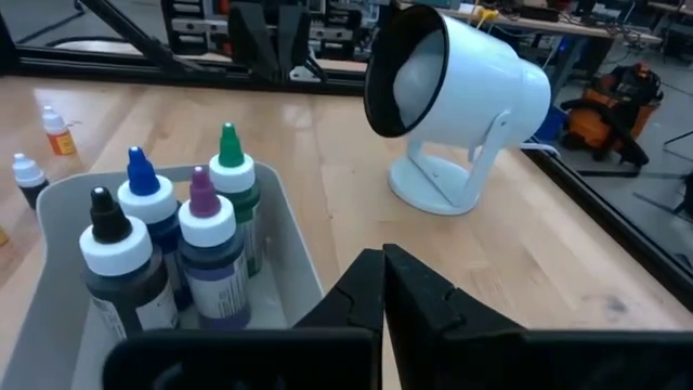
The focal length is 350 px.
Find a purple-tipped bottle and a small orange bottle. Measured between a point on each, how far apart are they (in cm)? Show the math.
Purple-tipped bottle: at (210, 247), depth ≈ 18.6 cm
Small orange bottle: at (56, 129), depth ≈ 34.7 cm
Offset in the image plane ≈ 23.8 cm
Depth offset = 34.7 - 18.6 = 16.1 cm
Total distance = sqrt(offset in the image plane^2 + depth offset^2) = sqrt(23.8^2 + 16.1^2) = 28.7 cm
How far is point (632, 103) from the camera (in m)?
2.254
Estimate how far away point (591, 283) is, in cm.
31.5
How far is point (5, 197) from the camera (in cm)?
30.5
